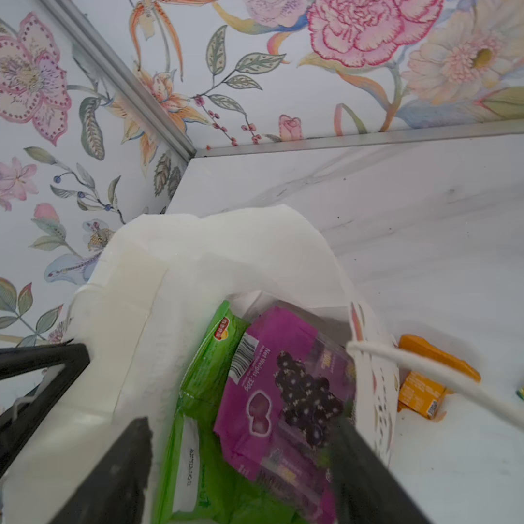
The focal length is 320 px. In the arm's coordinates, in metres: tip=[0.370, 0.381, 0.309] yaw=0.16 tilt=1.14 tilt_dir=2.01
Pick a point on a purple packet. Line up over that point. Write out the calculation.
Purple packet: at (282, 403)
Spot straight below the gripper: (399, 475)
Offset right in the image ~ -0.063 m
Offset up in the image ~ 0.045 m
Image right, in the arm's axes = (cos(yaw), sin(yaw)) = (cos(0.16), sin(0.16)) = (0.987, 0.159)
Image up, in the arm's axes = (-sin(yaw), cos(yaw)) = (-0.159, 0.987)
Move = offset right * image right + offset up * image up = -0.063 * (0.987, 0.159) + 0.045 * (-0.159, 0.987) = (-0.069, 0.034) m
New position = tip + move = (0.370, 0.381) + (-0.069, 0.034) = (0.301, 0.415) m
Length of the move = sqrt((-0.069)**2 + 0.034**2) = 0.077 m
Lined up already (within 0.02 m)? 0.077 >= 0.02, so no
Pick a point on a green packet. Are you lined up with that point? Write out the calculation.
Green packet: at (211, 367)
Spot straight below the gripper: (399, 475)
Offset right in the image ~ -0.107 m
Offset up in the image ~ 0.068 m
Image right, in the arm's axes = (cos(yaw), sin(yaw)) = (cos(0.16), sin(0.16)) = (0.987, 0.159)
Image up, in the arm's axes = (-sin(yaw), cos(yaw)) = (-0.159, 0.987)
Move = offset right * image right + offset up * image up = -0.107 * (0.987, 0.159) + 0.068 * (-0.159, 0.987) = (-0.116, 0.050) m
New position = tip + move = (0.370, 0.381) + (-0.116, 0.050) = (0.254, 0.431) m
Length of the move = sqrt((-0.116)**2 + 0.050**2) = 0.126 m
Lined up (within 0.02 m)? 0.126 >= 0.02, so no
